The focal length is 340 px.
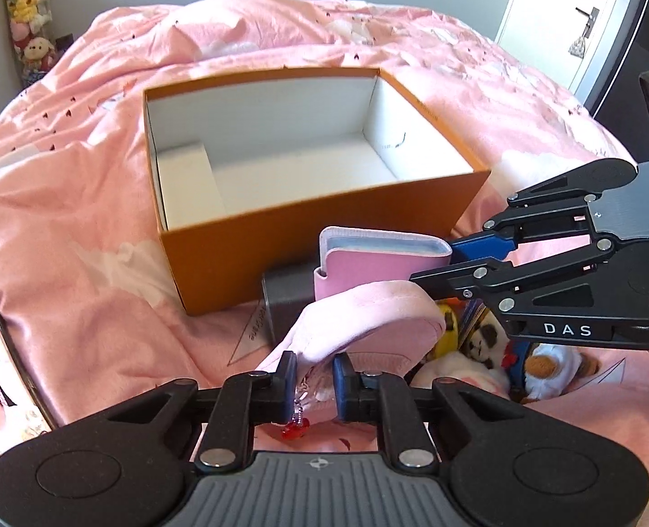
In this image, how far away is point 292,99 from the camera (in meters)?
0.354

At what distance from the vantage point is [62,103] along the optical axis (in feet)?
1.246

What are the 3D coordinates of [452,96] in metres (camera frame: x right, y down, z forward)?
(0.183, -0.240, 0.419)

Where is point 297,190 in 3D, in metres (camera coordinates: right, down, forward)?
(-0.029, -0.080, 0.363)

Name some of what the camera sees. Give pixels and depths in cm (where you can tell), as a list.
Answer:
- small grey box (285,293): 23.0 cm
- open orange box (312,247)
- red charm (294,431)
- soft pink fabric pouch (362,311)
- card holder (371,270)
- door (566,30)

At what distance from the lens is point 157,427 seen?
0.064 metres

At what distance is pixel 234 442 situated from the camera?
0.063m

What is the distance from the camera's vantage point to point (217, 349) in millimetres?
244

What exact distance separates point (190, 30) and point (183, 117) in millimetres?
376

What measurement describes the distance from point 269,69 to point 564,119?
0.554 m

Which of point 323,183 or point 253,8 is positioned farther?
point 253,8

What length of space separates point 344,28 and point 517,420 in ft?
2.762

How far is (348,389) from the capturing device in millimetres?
97

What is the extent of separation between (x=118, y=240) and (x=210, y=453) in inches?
11.08

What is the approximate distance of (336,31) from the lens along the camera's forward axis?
2.136 ft

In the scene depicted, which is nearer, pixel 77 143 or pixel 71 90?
pixel 77 143

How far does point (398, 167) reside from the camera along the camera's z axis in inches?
15.51

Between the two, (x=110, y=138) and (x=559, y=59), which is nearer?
(x=110, y=138)
